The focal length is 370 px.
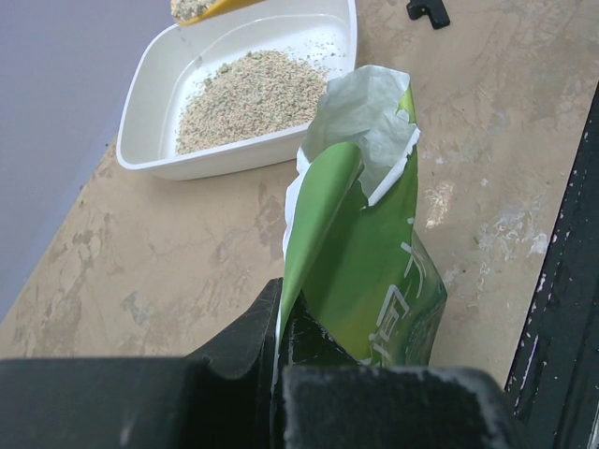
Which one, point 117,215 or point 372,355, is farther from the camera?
point 117,215

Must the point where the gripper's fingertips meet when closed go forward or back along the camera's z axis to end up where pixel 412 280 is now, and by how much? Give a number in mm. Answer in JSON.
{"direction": "forward", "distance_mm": 27}

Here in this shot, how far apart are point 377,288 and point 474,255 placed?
24.1cm

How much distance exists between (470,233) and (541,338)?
11.2 centimetres

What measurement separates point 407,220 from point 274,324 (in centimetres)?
9.8

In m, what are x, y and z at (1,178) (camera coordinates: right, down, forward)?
(-0.487, -0.079, 0.577)

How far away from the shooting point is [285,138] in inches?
16.16

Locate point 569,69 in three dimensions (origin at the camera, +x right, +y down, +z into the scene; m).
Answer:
(0.285, -0.170, 0.389)

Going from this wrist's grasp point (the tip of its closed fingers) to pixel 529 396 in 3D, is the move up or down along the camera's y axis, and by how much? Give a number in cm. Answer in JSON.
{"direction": "down", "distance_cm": 11.5}

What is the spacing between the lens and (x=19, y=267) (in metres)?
0.627

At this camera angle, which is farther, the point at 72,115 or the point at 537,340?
the point at 72,115

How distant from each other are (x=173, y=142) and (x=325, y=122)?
0.462 metres

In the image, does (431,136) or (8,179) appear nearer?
(431,136)

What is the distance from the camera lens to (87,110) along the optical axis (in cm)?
65.6

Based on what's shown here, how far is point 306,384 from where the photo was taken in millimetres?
32

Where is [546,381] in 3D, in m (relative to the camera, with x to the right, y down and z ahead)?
(0.198, 0.127, 0.297)

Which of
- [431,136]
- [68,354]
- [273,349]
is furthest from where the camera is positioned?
[68,354]

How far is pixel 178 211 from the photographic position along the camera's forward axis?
1.757ft

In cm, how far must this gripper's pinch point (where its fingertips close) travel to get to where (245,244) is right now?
32.7

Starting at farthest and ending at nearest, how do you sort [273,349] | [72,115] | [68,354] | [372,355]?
[72,115], [68,354], [372,355], [273,349]

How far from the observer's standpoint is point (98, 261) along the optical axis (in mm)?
564

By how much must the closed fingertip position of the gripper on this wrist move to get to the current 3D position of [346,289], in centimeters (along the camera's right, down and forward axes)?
(2.5, 0.1, 0.0)

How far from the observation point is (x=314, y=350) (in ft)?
0.261

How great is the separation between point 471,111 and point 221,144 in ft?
1.105

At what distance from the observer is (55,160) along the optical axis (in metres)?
0.634

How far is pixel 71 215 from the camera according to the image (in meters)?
0.635

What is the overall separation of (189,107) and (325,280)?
552 mm
